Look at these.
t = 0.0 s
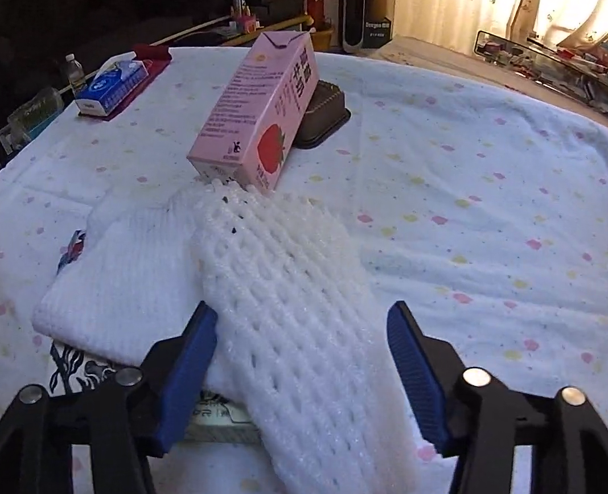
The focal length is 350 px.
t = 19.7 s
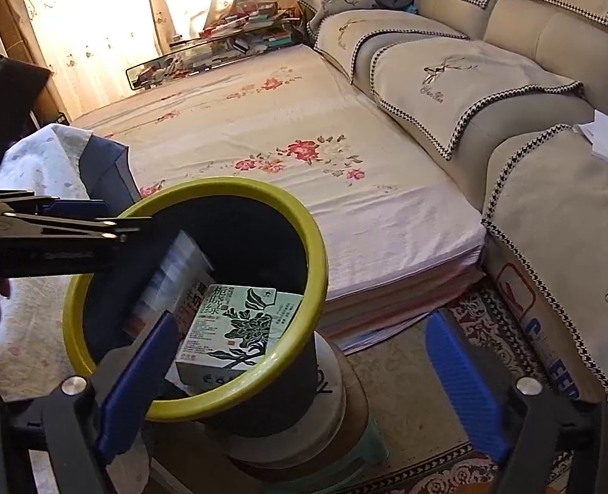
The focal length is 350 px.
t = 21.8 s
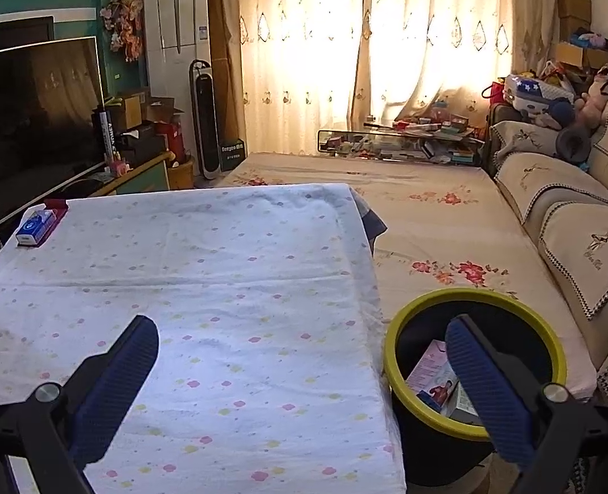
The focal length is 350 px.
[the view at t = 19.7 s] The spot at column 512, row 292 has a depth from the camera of 0.77 m.
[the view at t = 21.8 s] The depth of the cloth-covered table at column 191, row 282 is 0.41 m.
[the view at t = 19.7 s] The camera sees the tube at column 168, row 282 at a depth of 0.34 m.
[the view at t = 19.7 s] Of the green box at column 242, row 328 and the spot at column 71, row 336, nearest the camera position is the spot at column 71, row 336.
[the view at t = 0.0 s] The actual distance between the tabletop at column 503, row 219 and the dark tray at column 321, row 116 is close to 0.15 m.
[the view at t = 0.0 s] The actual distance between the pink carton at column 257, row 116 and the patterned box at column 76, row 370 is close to 0.16 m.
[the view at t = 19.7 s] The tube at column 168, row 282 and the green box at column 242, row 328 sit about 0.10 m from each other.
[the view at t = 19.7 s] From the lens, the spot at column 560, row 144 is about 0.57 m away.
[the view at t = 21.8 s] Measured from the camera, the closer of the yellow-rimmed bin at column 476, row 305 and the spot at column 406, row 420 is the spot at column 406, row 420.
